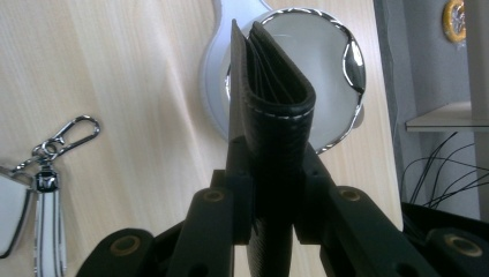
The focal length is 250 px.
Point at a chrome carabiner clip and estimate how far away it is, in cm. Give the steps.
Position in the image: (46, 150)
Edges: (60, 130), (70, 149)
Size in pixels = sqrt((70 - 60)**2 + (149 - 130)**2) = 21 px
Actual size ~ 1.9 cm
Distance from the camera = focal length * actual size / size in pixels = 250 * 1.9 / 21 = 22.6 cm
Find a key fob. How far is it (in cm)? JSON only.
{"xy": [15, 193], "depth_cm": 19.3}
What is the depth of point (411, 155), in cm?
146.2
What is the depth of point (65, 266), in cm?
21.5
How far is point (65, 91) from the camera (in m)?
0.22
